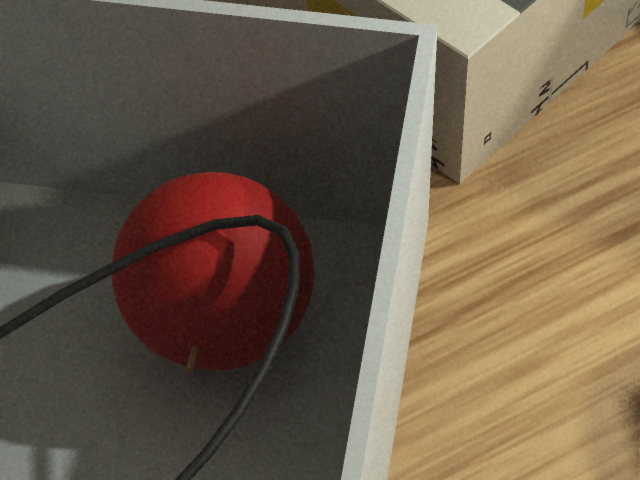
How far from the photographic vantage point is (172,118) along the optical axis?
0.79 meters

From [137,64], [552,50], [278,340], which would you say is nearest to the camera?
[278,340]

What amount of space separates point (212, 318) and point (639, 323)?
0.18m

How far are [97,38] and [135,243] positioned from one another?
0.270 ft

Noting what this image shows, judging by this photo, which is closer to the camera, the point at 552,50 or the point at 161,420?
the point at 161,420

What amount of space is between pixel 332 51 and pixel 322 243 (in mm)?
104

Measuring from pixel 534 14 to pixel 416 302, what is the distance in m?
0.12

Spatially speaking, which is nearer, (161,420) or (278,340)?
(278,340)

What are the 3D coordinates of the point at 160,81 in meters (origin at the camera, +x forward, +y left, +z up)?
(0.772, 0.062, 0.061)

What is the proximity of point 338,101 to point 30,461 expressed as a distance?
18.1 centimetres

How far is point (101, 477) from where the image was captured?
0.75m

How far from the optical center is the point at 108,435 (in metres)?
0.76

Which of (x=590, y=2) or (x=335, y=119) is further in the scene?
(x=590, y=2)

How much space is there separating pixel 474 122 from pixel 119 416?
0.19 meters

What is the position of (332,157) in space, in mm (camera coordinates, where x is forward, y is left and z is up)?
(792, -5, 33)

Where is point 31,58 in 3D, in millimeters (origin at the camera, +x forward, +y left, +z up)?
(774, 112, 71)

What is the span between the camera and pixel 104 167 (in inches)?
32.33

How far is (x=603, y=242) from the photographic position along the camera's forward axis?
820mm

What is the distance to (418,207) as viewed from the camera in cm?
74.7

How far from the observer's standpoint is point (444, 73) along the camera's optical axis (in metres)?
0.80

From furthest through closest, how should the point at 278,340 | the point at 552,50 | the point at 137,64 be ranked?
the point at 552,50 > the point at 137,64 > the point at 278,340

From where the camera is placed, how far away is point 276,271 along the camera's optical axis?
28.83 inches

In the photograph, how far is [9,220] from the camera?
32.59 inches
